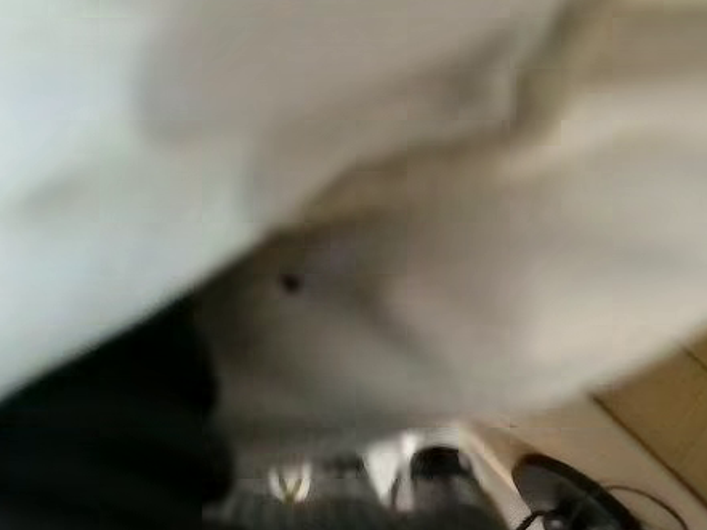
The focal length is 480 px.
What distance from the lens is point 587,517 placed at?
78.3 centimetres

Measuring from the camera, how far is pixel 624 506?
739 millimetres

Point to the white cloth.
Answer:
[433,236]

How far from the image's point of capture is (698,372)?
66.6 cm

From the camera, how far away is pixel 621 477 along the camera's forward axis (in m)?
0.732
